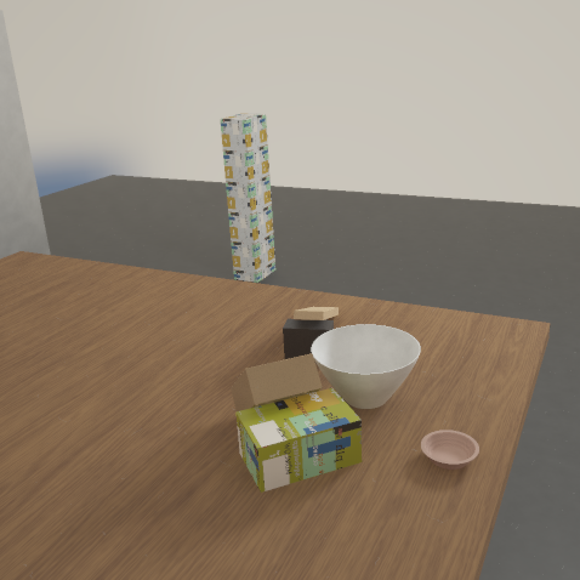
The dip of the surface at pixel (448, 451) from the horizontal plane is 1 degree.
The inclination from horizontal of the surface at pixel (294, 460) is 90 degrees.
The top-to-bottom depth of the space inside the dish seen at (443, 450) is 0.5 inches.
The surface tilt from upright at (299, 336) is 0 degrees.
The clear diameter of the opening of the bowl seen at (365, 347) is 5.2 inches.
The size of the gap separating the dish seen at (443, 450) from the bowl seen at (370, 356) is 2.9 inches.
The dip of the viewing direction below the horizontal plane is 22 degrees.
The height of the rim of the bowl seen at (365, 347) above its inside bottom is 2.7 inches.
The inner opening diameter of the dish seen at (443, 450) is 2.1 inches.
